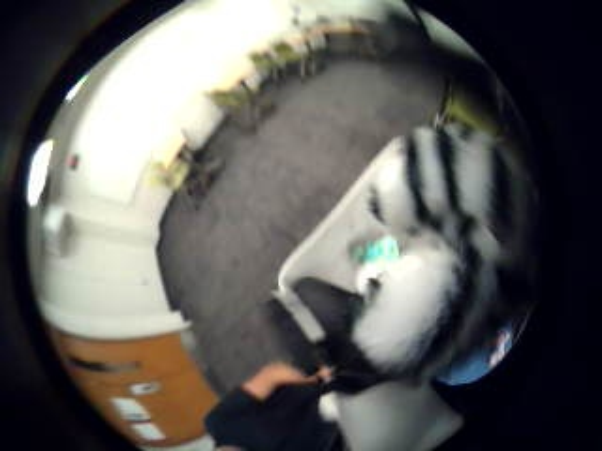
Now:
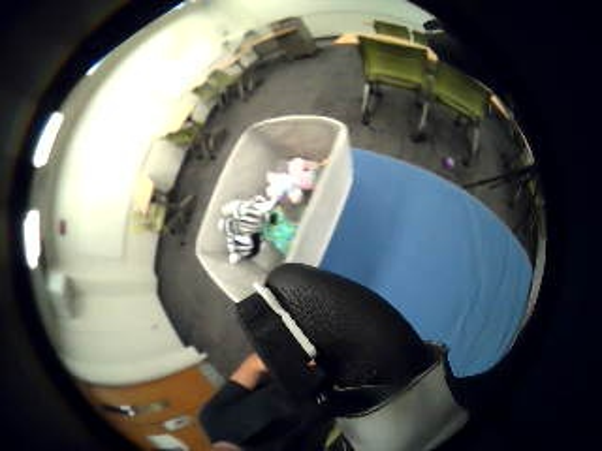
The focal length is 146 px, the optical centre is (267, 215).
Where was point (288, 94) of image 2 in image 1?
[351, 93]
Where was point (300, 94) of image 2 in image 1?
[363, 98]
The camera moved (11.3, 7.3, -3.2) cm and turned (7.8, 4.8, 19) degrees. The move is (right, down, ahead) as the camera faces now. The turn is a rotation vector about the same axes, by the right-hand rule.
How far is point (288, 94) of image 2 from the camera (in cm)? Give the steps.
Match in image 1: (351, 93)
Lens distortion: too large to triangulate
Estimated depth ≈ 160.5 cm
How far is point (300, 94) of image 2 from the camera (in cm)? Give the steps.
Match in image 1: (363, 98)
Lens distortion: too large to triangulate
Estimated depth ≈ 151.7 cm
